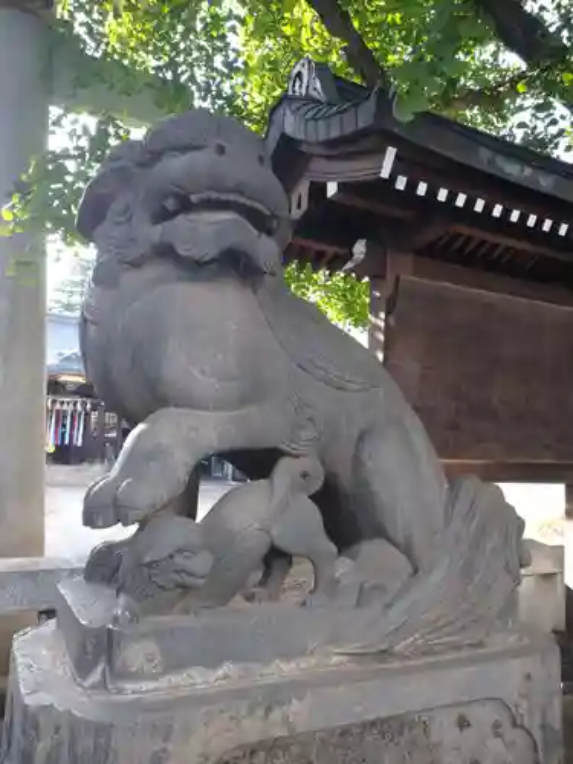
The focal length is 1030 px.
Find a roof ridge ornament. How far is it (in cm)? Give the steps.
Position in the image: (312, 81)
Edges: (292, 71), (339, 97)
Apparent size = sqrt((339 - 292)^2 + (97 - 71)^2) = 54 px
Real size: about 25.0 cm
Depth = focal length * real size / apparent size = 1030 * 25.0 / 54 = 476.9 cm
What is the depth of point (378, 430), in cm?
285.8
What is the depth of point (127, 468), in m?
2.584
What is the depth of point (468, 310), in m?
5.375
